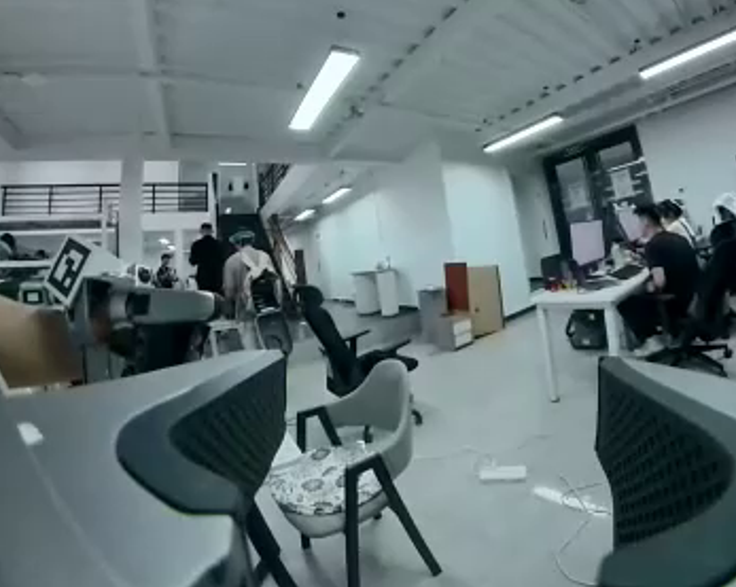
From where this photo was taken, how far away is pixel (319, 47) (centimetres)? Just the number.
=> 207.3
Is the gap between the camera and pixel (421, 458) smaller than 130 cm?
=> No
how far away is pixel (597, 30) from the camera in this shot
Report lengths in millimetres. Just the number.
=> 1739
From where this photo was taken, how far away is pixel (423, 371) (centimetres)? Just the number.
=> 327.3
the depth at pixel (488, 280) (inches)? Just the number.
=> 161.4
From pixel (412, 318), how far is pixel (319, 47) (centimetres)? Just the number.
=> 387.3
